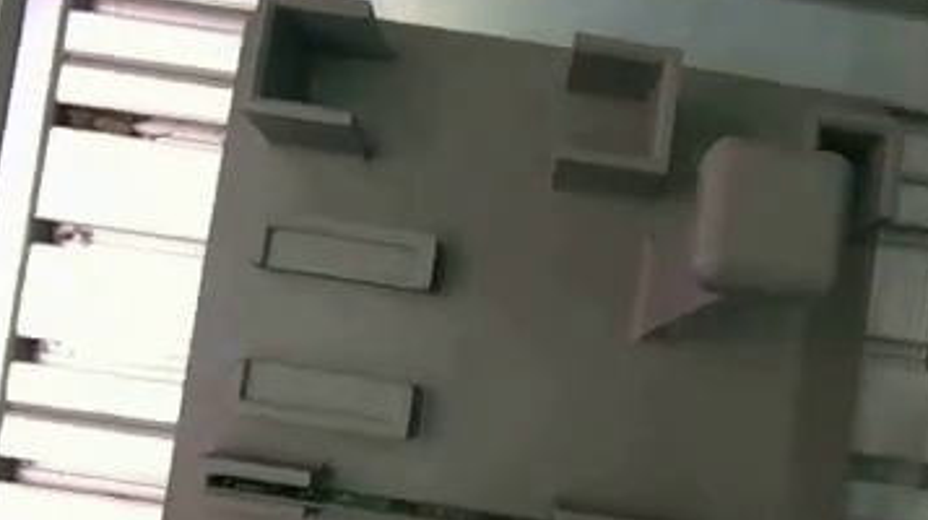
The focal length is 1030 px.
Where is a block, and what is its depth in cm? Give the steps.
Location: (279, 391)
Edges: (243, 387), (415, 414)
Size in pixels = sqrt((415 - 243)^2 + (414 - 387)^2) = 174 px
Real size: about 5.5 cm
Depth = focal length * real size / size in pixels = 1030 * 5.5 / 174 = 32.6 cm
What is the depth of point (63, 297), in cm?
34.0
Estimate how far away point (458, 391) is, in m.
0.332
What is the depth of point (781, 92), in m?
0.342
